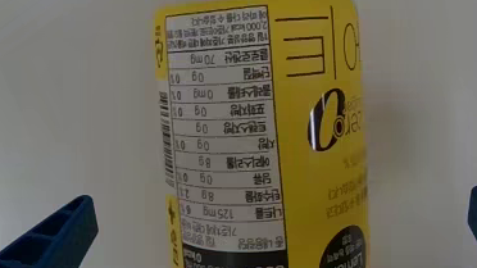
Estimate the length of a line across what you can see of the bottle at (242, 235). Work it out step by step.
Physical size: about 5.8 cm
Endpoints: (171, 239), (368, 228)
Apparent size = sqrt((368 - 171)^2 + (239 - 228)^2) = 197 px
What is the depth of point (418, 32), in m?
0.19
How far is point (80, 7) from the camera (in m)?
0.19
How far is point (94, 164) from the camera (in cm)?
19.0
